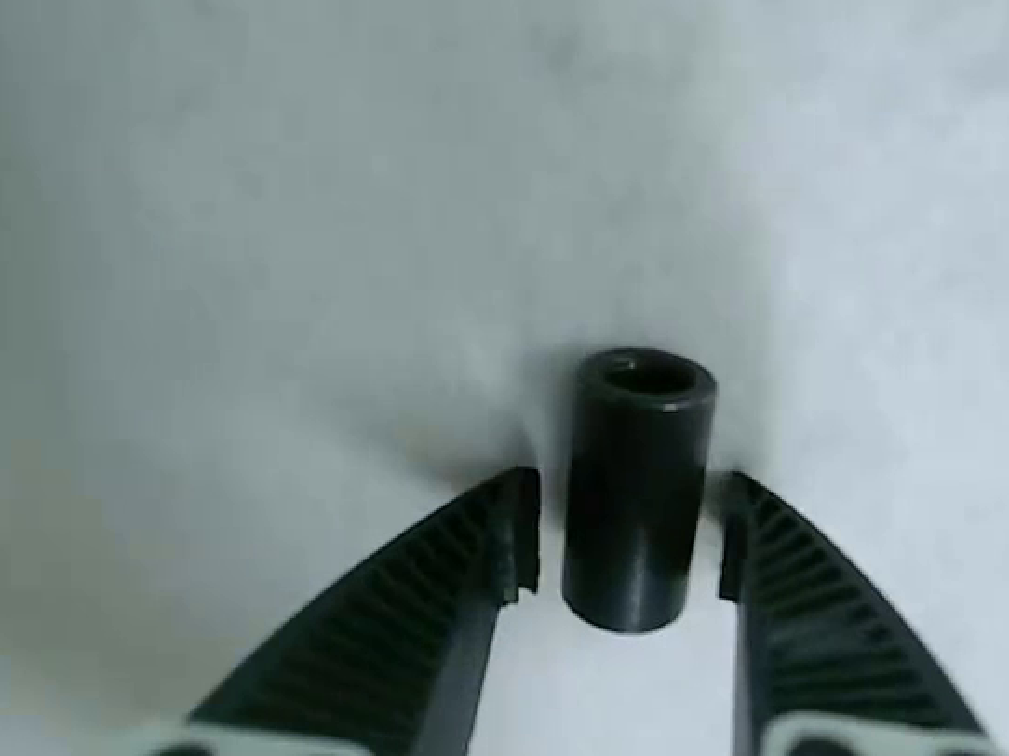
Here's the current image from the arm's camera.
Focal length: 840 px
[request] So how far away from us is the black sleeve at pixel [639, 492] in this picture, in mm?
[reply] 122 millimeters
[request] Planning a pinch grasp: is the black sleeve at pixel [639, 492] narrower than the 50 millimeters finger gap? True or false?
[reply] True
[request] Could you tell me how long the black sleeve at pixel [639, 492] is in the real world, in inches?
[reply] 1.7 inches
